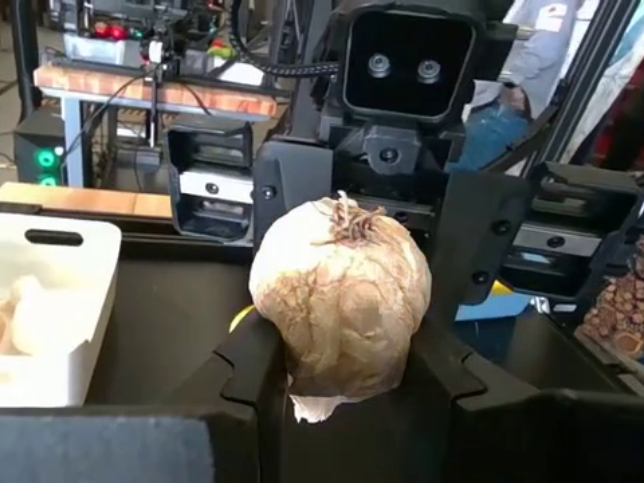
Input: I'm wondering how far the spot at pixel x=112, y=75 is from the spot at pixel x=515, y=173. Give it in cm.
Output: about 132.9 centimetres
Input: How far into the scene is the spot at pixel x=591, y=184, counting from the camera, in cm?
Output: about 16.2 centimetres
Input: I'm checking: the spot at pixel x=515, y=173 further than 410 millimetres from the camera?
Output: yes
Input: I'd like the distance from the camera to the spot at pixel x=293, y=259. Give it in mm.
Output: about 88 millimetres
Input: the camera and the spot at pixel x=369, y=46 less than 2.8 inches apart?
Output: no
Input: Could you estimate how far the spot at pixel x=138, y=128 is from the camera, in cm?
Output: about 265.6 centimetres
